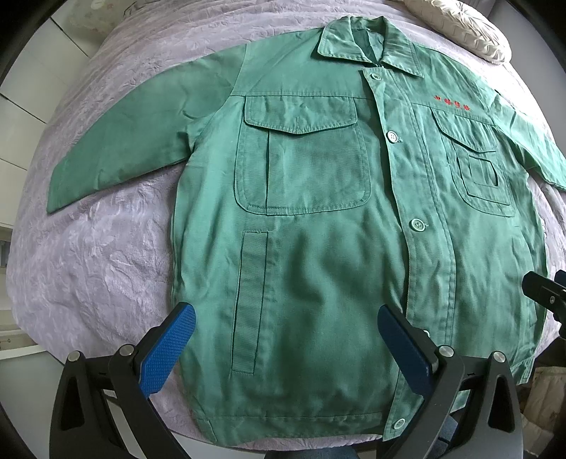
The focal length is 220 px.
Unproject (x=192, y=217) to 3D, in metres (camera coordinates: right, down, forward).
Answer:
(-0.090, -0.022, 0.205)

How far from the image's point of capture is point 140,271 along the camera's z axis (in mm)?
206

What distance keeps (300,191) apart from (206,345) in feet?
0.56

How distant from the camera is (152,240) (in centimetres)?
21.1

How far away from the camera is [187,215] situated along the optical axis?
20.5cm

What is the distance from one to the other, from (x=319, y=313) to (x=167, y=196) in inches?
8.25

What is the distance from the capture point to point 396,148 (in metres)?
0.20

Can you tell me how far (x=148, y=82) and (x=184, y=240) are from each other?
0.33 m

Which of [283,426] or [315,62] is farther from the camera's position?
[315,62]

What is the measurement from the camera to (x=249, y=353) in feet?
0.58

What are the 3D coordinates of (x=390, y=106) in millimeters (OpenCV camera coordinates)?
(143, -178, 224)

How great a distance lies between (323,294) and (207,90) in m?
0.30

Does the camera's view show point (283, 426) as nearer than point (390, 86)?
Yes

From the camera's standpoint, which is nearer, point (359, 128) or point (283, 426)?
point (283, 426)

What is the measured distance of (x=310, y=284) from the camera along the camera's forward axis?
0.18 m

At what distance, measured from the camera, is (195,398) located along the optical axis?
6.62 inches

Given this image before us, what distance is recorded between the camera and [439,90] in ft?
0.75
